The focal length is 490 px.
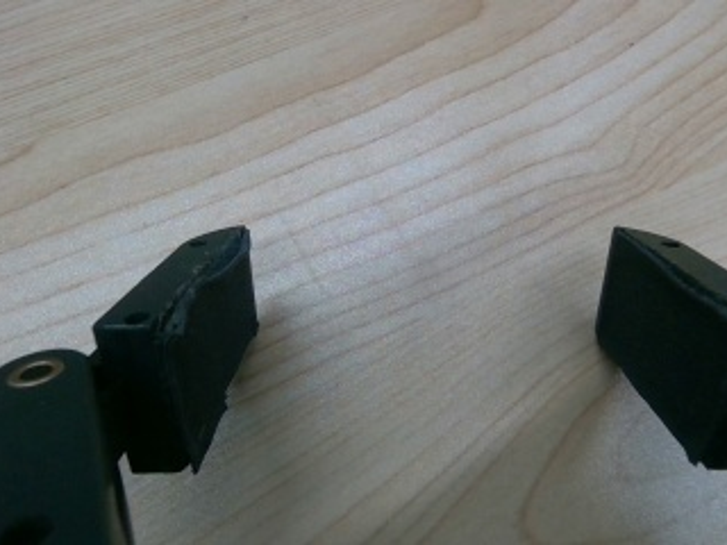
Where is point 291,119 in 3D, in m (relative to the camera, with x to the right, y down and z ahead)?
(-0.018, -0.040, 0.130)

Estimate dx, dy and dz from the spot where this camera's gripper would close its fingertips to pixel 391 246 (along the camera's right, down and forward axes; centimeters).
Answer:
(-0.5, -0.1, 0.6)

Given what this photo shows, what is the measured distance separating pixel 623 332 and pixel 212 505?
0.265 feet

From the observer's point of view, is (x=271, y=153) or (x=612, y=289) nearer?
(x=612, y=289)

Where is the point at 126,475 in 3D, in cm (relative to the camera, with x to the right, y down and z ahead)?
(-4.4, 3.8, 9.5)

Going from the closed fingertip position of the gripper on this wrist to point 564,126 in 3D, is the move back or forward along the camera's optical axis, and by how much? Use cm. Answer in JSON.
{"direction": "forward", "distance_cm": 1.9}

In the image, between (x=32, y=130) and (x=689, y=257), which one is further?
(x=32, y=130)

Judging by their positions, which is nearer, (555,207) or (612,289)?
(612,289)

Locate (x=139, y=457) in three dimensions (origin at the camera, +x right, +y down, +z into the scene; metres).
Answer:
(-0.031, 0.026, 0.071)

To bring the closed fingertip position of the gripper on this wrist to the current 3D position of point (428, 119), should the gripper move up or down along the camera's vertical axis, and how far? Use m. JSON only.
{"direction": "up", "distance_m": 0.036}

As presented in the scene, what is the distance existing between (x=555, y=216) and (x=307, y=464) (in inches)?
3.06

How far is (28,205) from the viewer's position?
4.81 inches

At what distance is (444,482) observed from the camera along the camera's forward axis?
92 mm

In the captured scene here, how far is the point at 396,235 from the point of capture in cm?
11.4

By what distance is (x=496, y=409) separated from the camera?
9.7 centimetres

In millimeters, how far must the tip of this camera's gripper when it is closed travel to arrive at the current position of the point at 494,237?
20

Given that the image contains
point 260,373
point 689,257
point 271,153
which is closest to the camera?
point 689,257

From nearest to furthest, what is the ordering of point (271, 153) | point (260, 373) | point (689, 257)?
point (689, 257)
point (260, 373)
point (271, 153)

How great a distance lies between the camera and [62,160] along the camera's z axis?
0.418ft

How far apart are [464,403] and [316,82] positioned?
92 millimetres

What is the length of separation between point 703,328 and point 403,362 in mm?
54

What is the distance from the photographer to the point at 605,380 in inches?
3.85

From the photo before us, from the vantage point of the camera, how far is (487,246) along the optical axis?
11.2cm

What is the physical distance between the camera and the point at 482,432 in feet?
0.312

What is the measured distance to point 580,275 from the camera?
10.8cm

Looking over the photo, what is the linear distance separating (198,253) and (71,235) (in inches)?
2.11

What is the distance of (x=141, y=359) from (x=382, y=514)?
0.052 meters
